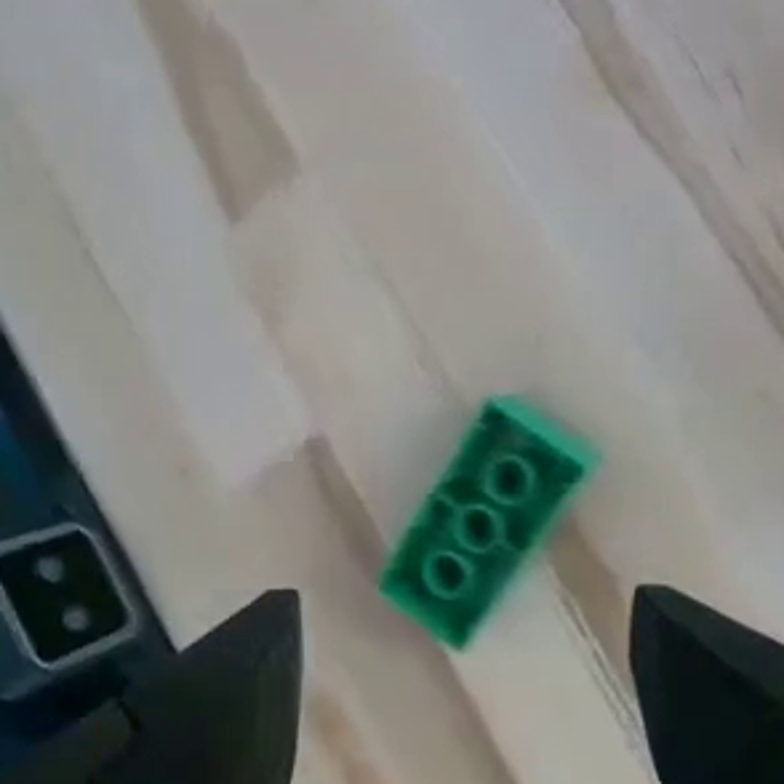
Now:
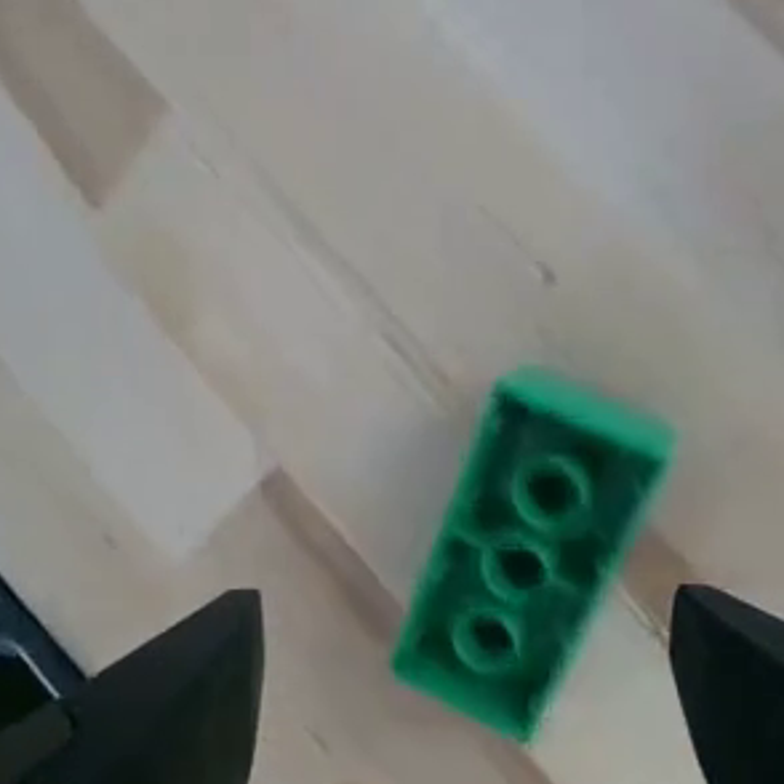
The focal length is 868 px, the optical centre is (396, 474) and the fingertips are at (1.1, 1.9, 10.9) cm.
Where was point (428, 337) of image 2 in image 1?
[447, 361]
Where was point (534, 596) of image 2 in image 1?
[485, 549]
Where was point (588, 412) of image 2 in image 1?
[543, 430]
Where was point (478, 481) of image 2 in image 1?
[462, 463]
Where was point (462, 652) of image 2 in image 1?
[428, 579]
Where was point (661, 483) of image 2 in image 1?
[581, 486]
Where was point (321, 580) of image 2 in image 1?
[331, 518]
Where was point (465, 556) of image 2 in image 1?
[444, 513]
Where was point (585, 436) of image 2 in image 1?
[539, 446]
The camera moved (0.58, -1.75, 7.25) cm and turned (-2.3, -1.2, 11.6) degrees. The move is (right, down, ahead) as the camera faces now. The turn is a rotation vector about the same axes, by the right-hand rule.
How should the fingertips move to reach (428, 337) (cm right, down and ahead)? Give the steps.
In image 1: (447, 361)
Lens distortion: small, but the shift is too small to rely on once the turn is undone
Depth by eye ≈ 17.2 cm
Right of the camera = (x - centre x) · depth / focal length = (428 - 396) · 17.2 / 868 = 0.6 cm
Down from the camera = (y - centre y) · depth / focal length = (337 - 474) · 17.2 / 868 = -2.7 cm
Offset = (right, down, depth) - fingertips = (0.6, -2.7, 17.2) - (1.1, 1.9, 10.9) = (-0.5, -4.6, 6.3) cm
If I closed now, would that point be between the fingertips? no
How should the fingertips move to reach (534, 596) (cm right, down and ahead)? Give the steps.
In image 1: (485, 549)
Lens distortion: small
Corrected for the turn = (485, 549) rotated by (2.3, 1.2, -11.6) degrees = (513, 493)
Disparity in y = 493 - 596 = -103 px
Pixels from centre = 493 - 474 = 19 px
Depth = (focal length · move down - pixels from centre · move ahead) / disparity = (868 · (-1.75) - 19 · 7.25) / (-103) = (-1519 - 137.75) / (-103) = -1656.75 / (-103) = 16.1 cm
Right of the camera = (x - centre x) · depth / focal length = (534 - 396) · 16.1 / 868 = 2.6 cm
Down from the camera = (y - centre y) · depth / focal length = (596 - 474) · 16.1 / 868 = 2.3 cm
Offset = (right, down, depth) - fingertips = (2.6, 2.3, 16.1) - (1.1, 1.9, 10.9) = (1.5, 0.4, 5.2) cm
If I closed now, would that point be between the fingertips? no
